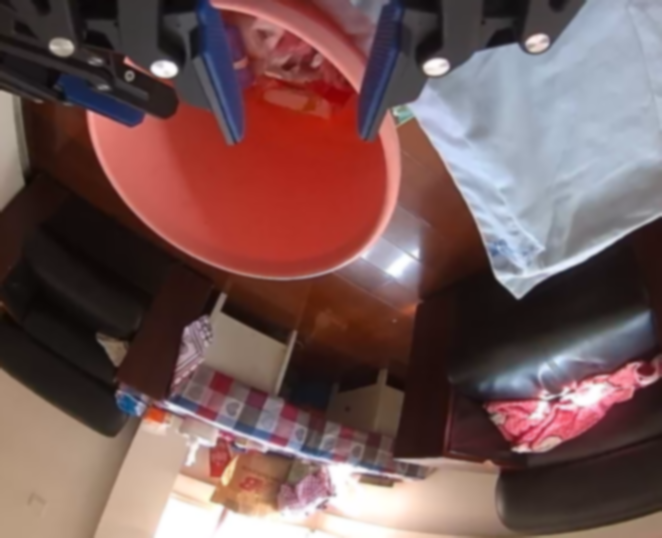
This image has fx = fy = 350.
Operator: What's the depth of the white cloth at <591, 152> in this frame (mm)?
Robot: Around 181 mm.
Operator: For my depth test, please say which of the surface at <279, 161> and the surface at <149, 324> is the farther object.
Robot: The surface at <149, 324>.
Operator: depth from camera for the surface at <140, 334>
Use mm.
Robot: Around 1099 mm.
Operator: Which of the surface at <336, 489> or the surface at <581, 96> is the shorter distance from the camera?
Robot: The surface at <581, 96>.
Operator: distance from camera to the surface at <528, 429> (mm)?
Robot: Around 889 mm.
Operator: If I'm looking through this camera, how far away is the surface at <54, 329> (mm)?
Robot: Around 1210 mm.
